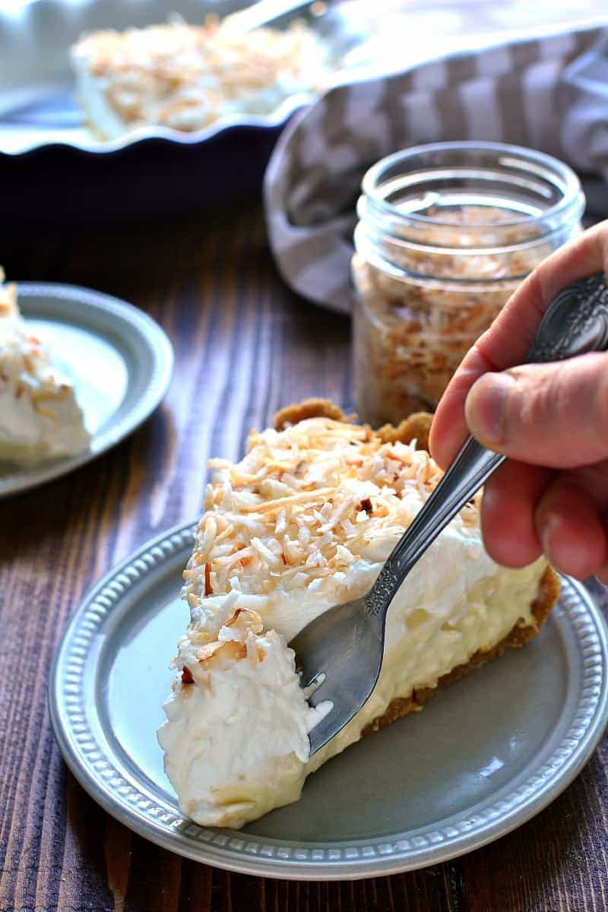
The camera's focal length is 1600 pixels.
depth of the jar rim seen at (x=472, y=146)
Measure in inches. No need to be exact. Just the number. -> 21
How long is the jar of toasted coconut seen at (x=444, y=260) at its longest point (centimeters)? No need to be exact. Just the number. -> 9
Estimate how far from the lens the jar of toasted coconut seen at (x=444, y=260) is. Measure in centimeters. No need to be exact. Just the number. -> 49
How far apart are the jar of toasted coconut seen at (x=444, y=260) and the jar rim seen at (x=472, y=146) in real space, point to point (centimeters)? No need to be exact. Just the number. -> 6
